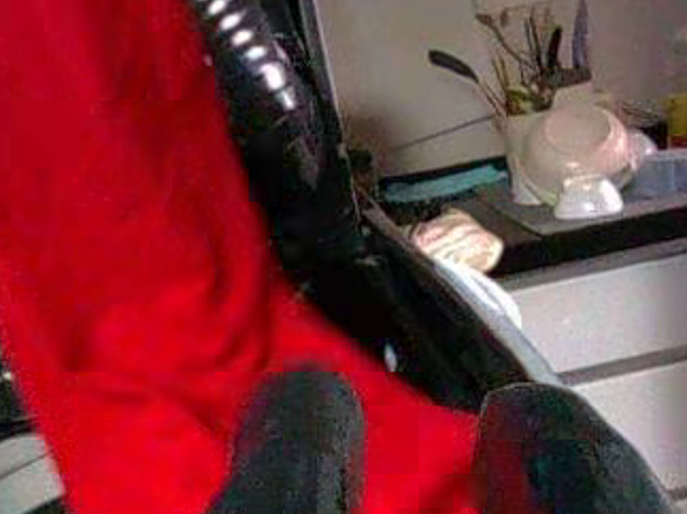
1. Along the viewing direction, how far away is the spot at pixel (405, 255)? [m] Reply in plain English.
0.659 m, roughly.
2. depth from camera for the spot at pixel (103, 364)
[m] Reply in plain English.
Around 0.388 m.
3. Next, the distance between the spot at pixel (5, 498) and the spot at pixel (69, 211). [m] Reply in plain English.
The distance is about 0.509 m.
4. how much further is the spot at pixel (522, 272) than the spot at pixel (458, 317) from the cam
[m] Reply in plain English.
0.503 m farther.
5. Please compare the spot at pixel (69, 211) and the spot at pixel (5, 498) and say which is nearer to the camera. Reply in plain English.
The spot at pixel (69, 211), it seems.
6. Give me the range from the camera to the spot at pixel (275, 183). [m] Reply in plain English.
The spot at pixel (275, 183) sits about 0.710 m away.
